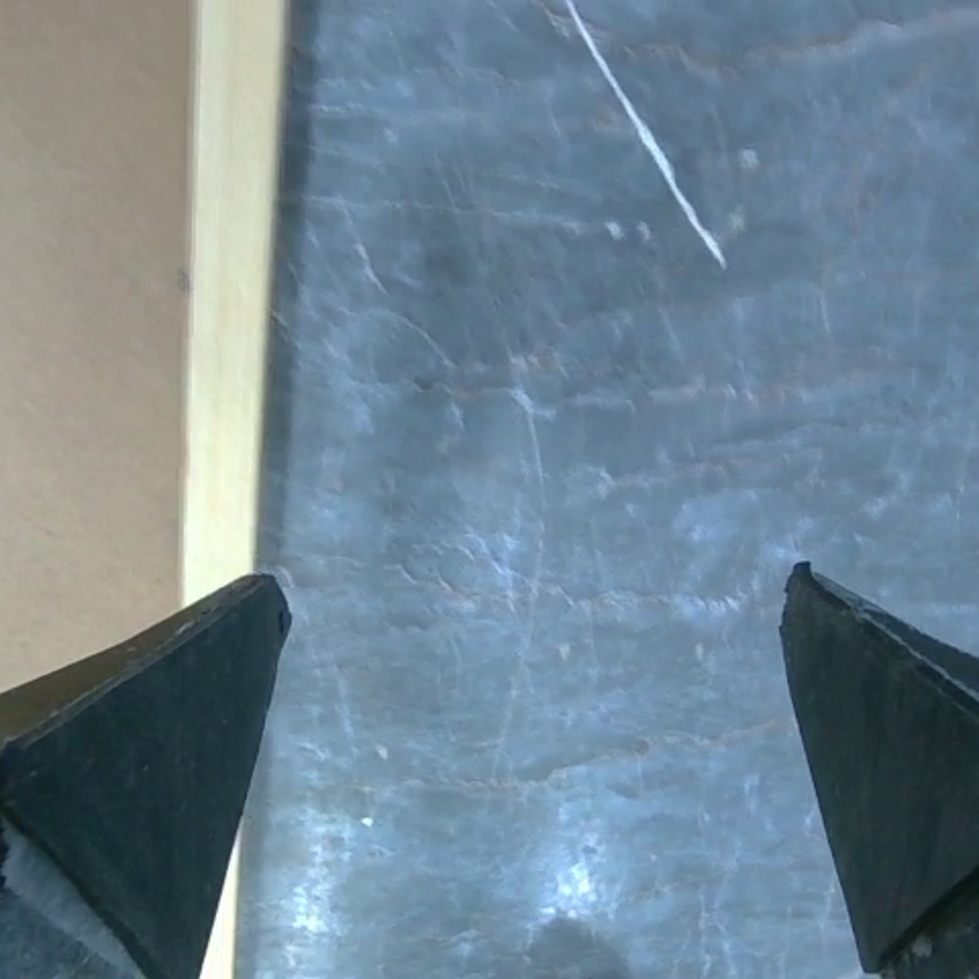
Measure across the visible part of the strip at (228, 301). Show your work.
Real size ≈ 1.6 cm
Endpoints: (189, 300), (267, 302)
Apparent size = sqrt((267 - 189)^2 + (302 - 300)^2) = 78 px
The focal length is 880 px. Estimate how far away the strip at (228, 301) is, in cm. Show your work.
Depth = focal length * real size / apparent size = 880 * 1.6 / 78 = 18.1 cm
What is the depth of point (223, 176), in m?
0.178
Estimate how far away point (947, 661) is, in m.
0.101
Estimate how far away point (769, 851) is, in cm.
28.7
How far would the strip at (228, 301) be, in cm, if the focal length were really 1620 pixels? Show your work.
Depth = focal length * real size / apparent size = 1620 * 1.6 / 78 = 33.2 cm
